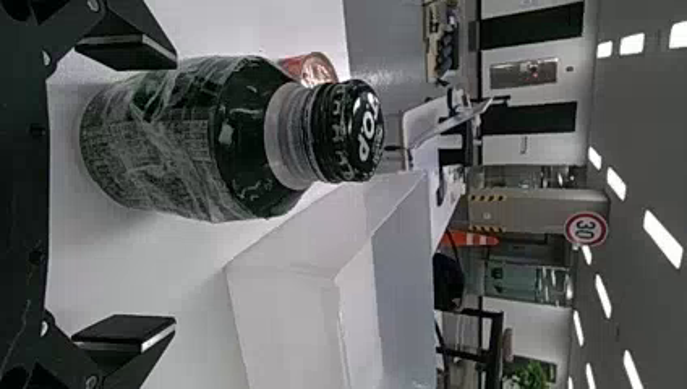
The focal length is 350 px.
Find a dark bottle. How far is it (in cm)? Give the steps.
Pixel: (187, 138)
Edge pixels: (226, 56), (238, 220)
Size in pixels = sqrt((238 - 226)^2 + (220 - 56)^2) = 164 px
Real size: about 6.4 cm
Depth = focal length * real size / size in pixels = 350 * 6.4 / 164 = 13.7 cm
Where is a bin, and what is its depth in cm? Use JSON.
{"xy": [284, 284], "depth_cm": 21.9}
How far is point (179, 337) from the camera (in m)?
0.211
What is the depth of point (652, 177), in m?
4.729
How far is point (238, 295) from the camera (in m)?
0.243
